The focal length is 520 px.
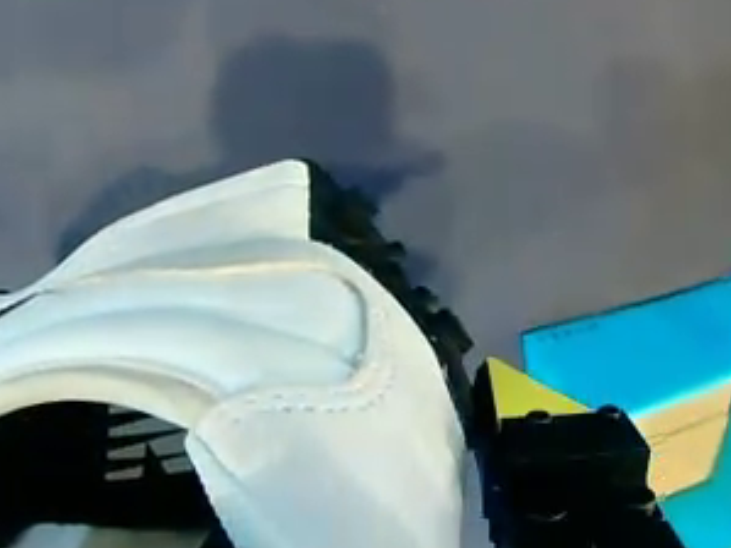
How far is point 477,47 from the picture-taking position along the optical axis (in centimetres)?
34.6

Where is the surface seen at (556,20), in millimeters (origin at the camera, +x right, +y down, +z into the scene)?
(143, -190, 338)

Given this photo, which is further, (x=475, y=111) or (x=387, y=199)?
(x=387, y=199)

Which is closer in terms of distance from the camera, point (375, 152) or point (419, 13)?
point (419, 13)

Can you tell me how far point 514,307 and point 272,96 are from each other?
271mm

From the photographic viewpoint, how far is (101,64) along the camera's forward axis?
339 mm

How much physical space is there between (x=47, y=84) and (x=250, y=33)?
181 mm

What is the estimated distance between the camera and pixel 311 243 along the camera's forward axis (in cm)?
10.8

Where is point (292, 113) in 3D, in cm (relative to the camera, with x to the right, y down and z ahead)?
(-5.6, -11.5, 36.3)

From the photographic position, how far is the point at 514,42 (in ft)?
1.131

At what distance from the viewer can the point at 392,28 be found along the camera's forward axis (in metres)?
0.338

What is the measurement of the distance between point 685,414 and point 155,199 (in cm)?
61.7

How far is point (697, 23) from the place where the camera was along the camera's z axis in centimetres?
33.6

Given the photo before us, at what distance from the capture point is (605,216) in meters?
0.412

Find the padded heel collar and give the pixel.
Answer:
(326,456)

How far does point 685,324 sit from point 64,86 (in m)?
0.575

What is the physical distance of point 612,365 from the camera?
389mm

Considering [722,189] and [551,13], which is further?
[722,189]
